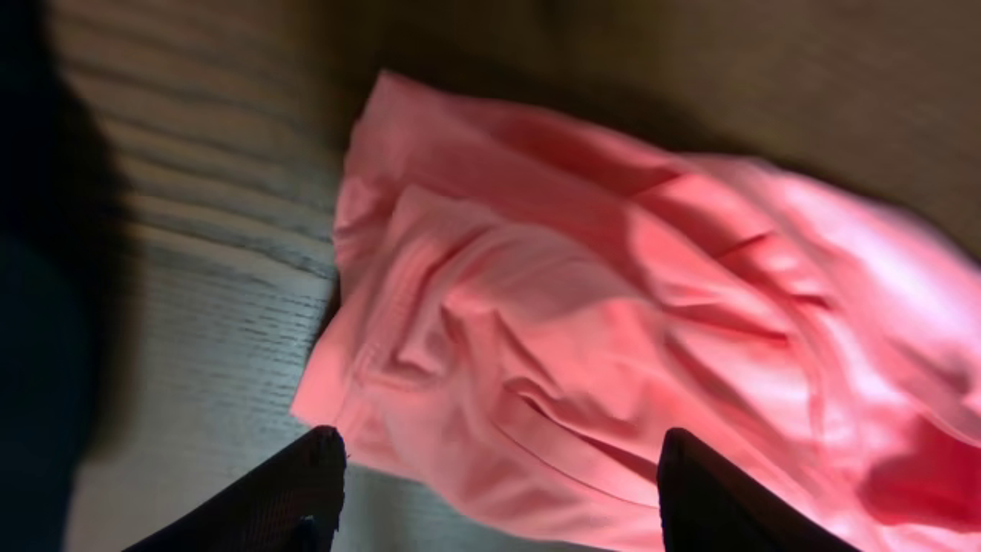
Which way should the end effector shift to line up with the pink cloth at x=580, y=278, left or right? Right.
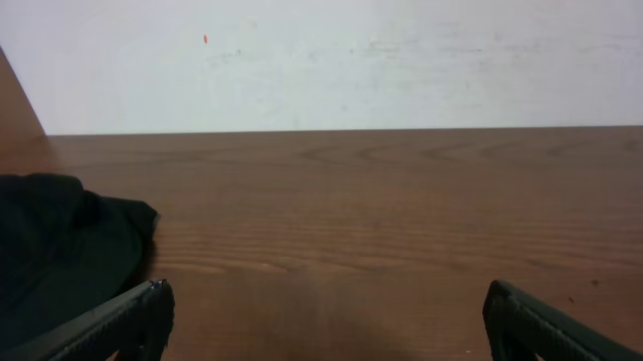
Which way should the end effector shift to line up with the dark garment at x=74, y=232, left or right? Left.
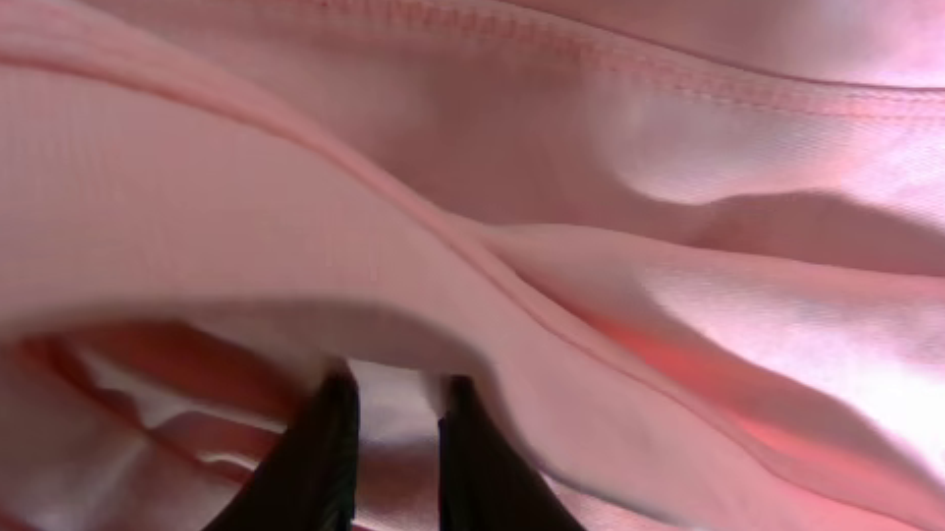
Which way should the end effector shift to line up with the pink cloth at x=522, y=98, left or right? Right.
